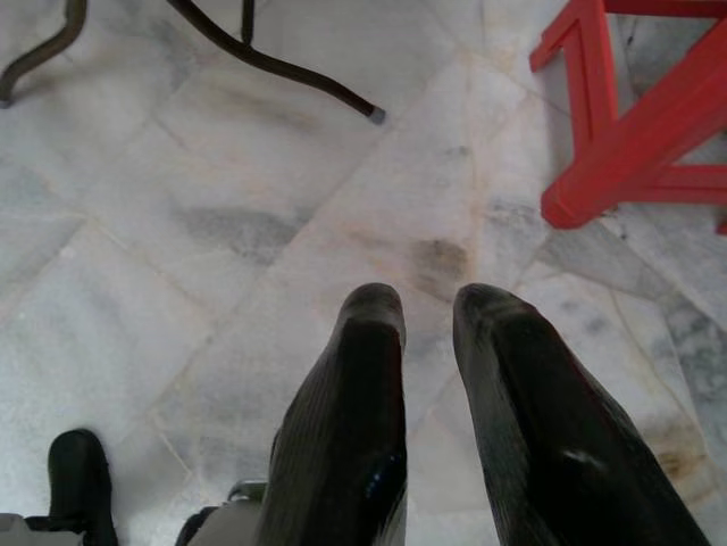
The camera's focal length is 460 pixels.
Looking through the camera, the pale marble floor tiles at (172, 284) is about 71.4 cm away.
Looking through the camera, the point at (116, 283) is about 71.0 cm away.
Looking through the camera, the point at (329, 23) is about 86.0 cm away.
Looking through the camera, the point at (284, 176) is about 77.0 cm away.
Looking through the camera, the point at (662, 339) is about 74.9 cm away.
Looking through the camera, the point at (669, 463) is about 71.0 cm away.
